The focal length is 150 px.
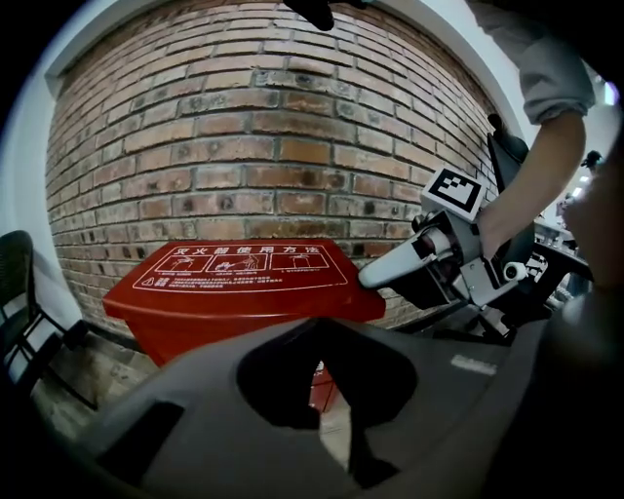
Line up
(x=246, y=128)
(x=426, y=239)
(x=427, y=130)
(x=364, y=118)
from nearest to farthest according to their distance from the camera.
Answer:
(x=426, y=239), (x=246, y=128), (x=364, y=118), (x=427, y=130)

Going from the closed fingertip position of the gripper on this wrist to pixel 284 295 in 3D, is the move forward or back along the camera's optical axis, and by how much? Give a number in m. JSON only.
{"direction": "forward", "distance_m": 0.039}

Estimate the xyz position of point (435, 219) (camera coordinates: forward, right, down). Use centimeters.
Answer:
(12.8, 12.8, -3.0)

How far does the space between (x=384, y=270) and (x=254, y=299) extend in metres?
0.144

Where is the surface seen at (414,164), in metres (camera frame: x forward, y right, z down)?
(0.352, 0.299, -0.250)

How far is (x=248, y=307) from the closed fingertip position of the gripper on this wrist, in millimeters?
78

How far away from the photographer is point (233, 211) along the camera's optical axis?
0.979ft

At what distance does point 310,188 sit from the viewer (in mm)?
320

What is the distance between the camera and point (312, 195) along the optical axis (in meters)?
0.326

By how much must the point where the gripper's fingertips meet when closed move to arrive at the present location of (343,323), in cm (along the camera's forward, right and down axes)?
(-1.4, 1.3, -0.1)

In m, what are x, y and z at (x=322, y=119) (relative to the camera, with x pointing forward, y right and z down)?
(0.270, 0.018, -0.292)

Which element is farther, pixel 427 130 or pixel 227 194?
pixel 427 130

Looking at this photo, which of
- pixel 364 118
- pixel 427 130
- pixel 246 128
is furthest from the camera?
pixel 427 130

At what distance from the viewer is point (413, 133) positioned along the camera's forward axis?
0.318 m

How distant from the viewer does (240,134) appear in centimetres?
24.6

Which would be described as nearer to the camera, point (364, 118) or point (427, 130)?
point (364, 118)

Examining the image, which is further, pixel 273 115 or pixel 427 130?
pixel 427 130

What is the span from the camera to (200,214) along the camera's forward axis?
0.282 metres

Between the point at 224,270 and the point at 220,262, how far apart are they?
21 millimetres

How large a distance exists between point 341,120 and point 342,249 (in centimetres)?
32.8

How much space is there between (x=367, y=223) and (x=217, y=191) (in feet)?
1.225

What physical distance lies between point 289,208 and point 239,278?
0.211 metres

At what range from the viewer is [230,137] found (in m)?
0.243

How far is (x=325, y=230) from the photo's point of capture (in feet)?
1.188

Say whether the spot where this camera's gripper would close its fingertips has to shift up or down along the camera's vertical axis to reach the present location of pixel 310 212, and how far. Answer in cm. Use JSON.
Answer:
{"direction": "up", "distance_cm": 13.6}

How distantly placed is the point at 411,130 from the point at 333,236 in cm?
40.0

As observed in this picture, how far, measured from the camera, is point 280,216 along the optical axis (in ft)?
1.073
